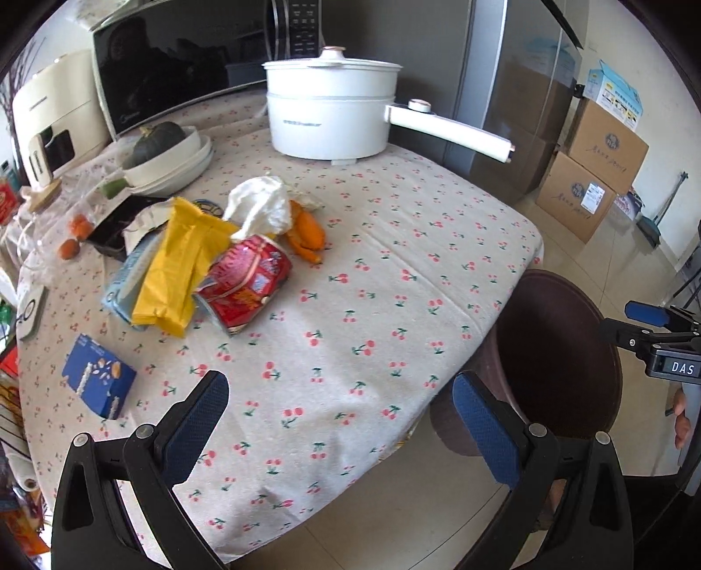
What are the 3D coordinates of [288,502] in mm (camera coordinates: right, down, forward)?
(-40, 155, 155)

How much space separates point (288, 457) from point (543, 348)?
0.466 m

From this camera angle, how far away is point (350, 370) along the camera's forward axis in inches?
7.75

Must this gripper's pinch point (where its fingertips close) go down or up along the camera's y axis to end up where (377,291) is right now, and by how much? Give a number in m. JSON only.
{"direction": "up", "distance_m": 0.039}

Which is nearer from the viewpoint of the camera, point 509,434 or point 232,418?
point 509,434

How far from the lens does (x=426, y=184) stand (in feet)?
1.251

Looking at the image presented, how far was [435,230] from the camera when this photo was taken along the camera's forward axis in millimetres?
306

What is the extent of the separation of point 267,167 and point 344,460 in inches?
16.68

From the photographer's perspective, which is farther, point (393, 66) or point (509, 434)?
point (393, 66)

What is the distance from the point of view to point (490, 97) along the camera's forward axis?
1.147 ft

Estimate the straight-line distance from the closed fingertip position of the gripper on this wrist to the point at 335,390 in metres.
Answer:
0.068

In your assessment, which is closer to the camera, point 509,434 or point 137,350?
point 509,434

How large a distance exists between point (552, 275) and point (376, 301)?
0.293 meters

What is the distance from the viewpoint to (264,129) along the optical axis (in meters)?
0.514

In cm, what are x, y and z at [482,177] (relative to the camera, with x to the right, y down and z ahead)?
(34.3, -28.9, 54.9)

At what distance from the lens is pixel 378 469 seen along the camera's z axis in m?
0.409

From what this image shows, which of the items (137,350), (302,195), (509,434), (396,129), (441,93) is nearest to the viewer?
(509,434)

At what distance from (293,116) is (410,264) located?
29.0cm

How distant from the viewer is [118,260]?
0.263 m

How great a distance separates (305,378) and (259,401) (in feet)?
0.134

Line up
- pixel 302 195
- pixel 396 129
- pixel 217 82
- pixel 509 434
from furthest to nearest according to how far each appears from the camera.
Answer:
pixel 396 129 > pixel 217 82 > pixel 302 195 > pixel 509 434

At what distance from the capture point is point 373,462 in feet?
0.596

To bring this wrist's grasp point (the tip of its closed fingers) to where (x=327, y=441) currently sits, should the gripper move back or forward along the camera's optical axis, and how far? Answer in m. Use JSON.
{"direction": "forward", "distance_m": 0.037}

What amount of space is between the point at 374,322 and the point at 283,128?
0.348 meters

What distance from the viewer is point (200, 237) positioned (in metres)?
0.220

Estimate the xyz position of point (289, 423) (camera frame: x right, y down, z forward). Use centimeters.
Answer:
(-3.9, 9.4, 17.9)

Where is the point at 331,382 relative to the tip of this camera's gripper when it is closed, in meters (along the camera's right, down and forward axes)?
(-0.008, 0.029, 0.062)
